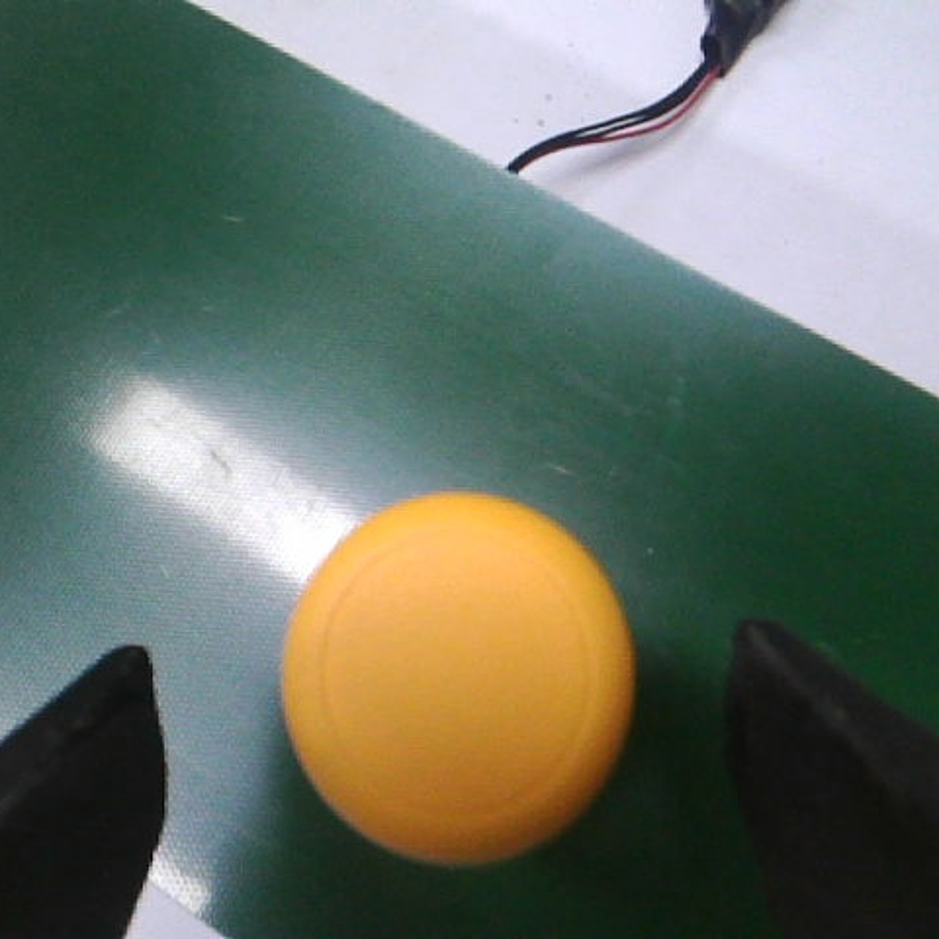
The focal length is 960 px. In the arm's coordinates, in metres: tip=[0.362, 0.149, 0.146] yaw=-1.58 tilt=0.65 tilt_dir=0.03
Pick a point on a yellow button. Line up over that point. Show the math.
Yellow button: at (460, 660)
Spot straight below the gripper: (459, 711)
Error right in the image ≈ 0.000 m
Error up in the image ≈ 0.005 m
Image right, in the arm's axes = (cos(yaw), sin(yaw)) = (cos(-1.58), sin(-1.58)) = (-0.009, -1.000)
Image up, in the arm's axes = (-sin(yaw), cos(yaw)) = (1.000, -0.009)
Move = error right × image right + error up × image up = 0.000 × (-0.009, -1.000) + 0.005 × (1.000, -0.009) = (0.005, 0.000) m
Target = tip + move = (0.362, 0.149) + (0.005, 0.000) = (0.367, 0.149) m
Distance to move = √(0.005² + 0.000²) = 0.005 m
Lined up already (within 0.02 m)? 0.005 < 0.02, so yes
